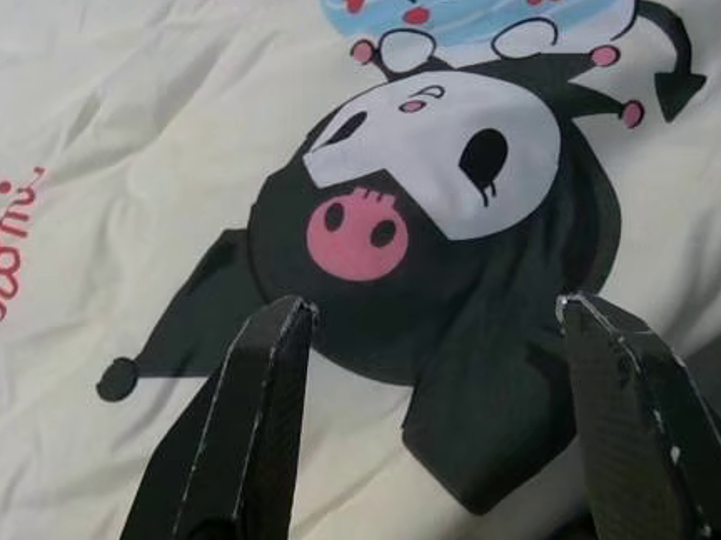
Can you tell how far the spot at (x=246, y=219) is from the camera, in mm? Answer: 303 millimeters
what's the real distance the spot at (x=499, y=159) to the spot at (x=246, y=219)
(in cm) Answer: 11.3 centimeters
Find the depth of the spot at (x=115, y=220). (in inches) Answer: 13.4 inches
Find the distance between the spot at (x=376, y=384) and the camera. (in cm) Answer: 25.2 centimeters
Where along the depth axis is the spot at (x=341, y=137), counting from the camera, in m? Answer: 0.301 meters
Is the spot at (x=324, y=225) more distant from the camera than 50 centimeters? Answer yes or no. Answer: No
